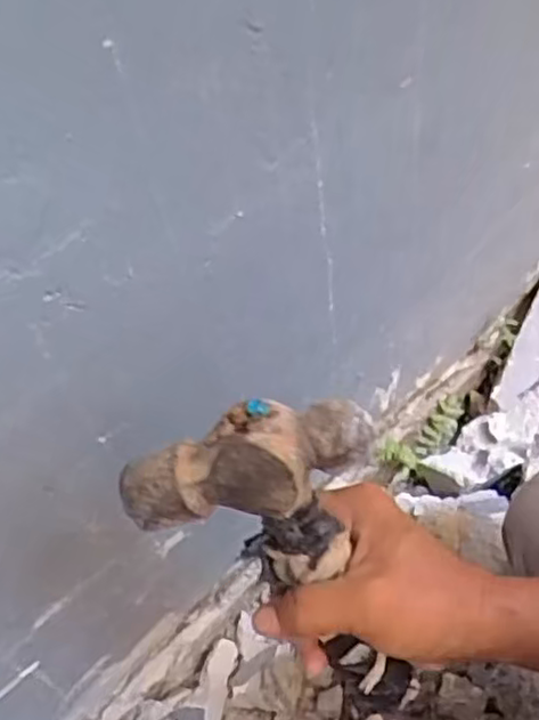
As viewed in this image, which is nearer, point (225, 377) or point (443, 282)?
point (225, 377)

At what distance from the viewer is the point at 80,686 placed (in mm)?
645

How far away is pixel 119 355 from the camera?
46.1 cm

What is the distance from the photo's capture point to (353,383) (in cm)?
71.8

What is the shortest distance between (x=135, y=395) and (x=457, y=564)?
0.221 metres

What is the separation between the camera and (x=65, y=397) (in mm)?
446

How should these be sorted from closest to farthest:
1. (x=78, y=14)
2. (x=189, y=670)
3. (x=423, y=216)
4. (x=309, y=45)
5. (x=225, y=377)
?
(x=78, y=14)
(x=309, y=45)
(x=225, y=377)
(x=423, y=216)
(x=189, y=670)

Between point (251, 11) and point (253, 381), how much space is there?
251mm

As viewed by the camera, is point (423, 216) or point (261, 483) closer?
point (261, 483)

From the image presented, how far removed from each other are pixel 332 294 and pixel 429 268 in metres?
0.156

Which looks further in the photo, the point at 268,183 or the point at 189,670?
the point at 189,670

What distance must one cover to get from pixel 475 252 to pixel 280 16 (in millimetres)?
413

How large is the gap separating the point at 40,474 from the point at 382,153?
0.315 m

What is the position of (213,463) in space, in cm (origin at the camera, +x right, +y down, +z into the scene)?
(-2.5, 4.7, 35.2)

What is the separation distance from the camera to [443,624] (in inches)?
14.39

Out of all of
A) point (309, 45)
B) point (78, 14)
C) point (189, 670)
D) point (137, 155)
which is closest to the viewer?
point (78, 14)

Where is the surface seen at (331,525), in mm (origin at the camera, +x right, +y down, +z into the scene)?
(30, 80, 376)

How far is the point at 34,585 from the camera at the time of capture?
20.50 inches

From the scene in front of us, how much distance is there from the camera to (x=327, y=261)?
56.6 cm

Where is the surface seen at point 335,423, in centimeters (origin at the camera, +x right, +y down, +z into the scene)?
(2.9, 2.8, 33.6)

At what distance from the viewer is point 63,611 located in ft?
1.843

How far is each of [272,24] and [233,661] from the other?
556 millimetres

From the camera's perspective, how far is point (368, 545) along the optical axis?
0.379m
